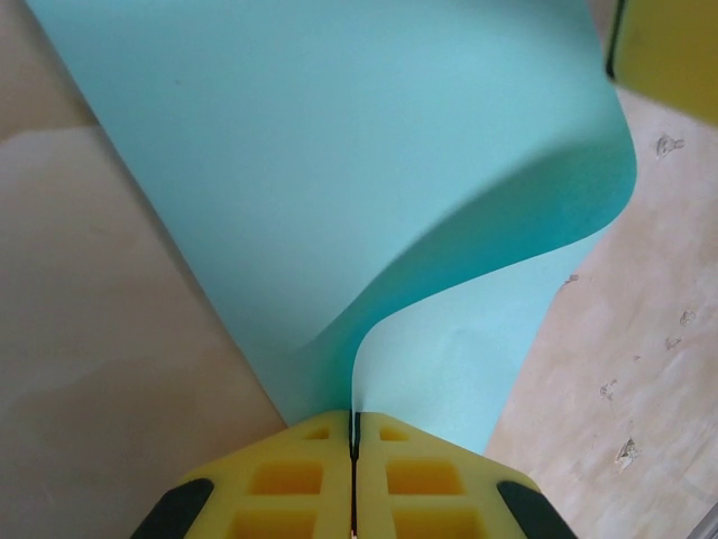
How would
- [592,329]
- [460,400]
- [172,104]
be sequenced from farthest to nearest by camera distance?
[592,329] → [460,400] → [172,104]

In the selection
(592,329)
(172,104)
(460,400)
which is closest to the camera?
(172,104)

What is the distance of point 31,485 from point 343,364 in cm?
5.4

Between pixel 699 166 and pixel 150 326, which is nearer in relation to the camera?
pixel 150 326

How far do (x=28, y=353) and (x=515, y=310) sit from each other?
98 millimetres

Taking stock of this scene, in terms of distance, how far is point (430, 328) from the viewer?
96 millimetres

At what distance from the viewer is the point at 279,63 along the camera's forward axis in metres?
0.067

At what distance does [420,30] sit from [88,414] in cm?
8.4

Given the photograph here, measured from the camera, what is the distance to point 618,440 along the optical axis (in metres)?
0.160

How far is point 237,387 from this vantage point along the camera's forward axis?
3.15 inches

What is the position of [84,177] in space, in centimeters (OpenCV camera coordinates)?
(-3.7, -1.3, 6.0)

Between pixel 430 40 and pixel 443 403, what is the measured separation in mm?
77

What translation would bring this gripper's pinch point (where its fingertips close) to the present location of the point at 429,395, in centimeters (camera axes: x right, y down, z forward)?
(1.7, -0.6, 0.7)

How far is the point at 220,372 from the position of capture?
7.8cm

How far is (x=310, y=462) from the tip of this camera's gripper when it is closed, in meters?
0.025

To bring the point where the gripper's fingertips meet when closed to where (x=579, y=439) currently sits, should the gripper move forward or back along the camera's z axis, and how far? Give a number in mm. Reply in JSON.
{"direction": "forward", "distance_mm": 52}

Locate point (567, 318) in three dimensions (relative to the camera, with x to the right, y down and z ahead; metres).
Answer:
(0.061, 0.013, 0.124)

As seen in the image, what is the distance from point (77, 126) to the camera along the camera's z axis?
58 millimetres

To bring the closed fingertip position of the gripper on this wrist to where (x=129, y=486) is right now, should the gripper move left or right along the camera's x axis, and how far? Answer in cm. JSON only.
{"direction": "left", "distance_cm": 3.9}

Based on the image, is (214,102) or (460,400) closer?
(214,102)

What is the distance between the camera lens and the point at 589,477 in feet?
0.513

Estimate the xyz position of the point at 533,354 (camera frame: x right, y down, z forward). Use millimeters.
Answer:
(50, 22, 121)

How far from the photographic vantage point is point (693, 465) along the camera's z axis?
204 mm

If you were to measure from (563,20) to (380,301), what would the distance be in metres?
0.072

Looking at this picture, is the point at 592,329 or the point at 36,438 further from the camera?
the point at 592,329

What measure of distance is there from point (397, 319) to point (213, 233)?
0.041 m

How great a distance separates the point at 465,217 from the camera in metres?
0.093
